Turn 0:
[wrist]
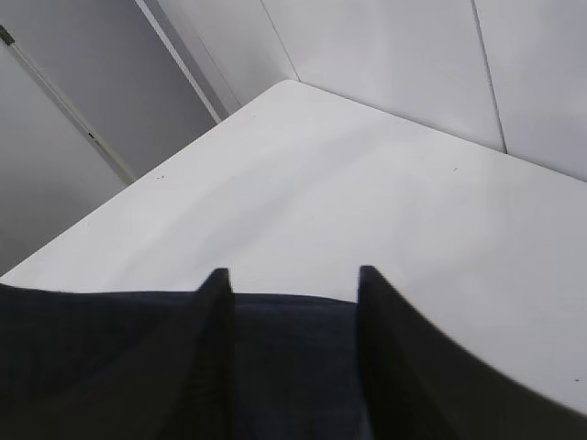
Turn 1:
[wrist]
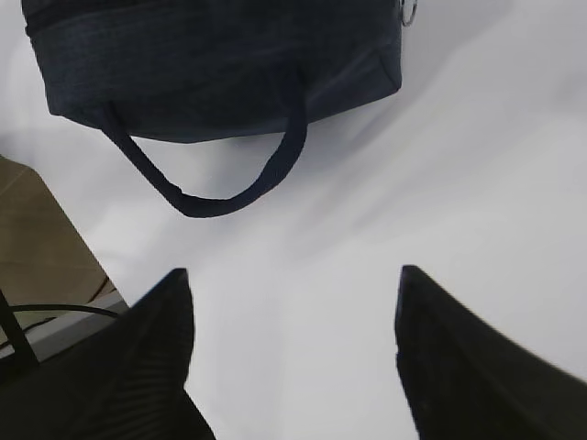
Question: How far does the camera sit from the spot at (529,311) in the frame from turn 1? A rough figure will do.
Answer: 35 centimeters

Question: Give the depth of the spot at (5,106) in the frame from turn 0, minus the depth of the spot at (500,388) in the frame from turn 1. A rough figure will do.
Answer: 106 centimeters

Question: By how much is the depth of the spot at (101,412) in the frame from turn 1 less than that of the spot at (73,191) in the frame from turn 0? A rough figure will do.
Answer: 123 centimeters

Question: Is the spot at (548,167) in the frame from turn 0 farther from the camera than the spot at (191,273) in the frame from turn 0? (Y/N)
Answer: N

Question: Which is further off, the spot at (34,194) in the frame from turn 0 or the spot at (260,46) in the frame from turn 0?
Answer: the spot at (34,194) in the frame from turn 0

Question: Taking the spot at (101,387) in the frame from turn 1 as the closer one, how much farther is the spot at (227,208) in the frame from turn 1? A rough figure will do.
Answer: 27 centimeters

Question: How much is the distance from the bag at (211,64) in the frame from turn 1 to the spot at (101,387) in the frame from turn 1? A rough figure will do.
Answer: 22 centimeters

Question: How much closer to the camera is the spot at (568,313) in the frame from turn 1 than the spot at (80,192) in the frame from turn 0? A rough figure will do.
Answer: 96 centimeters

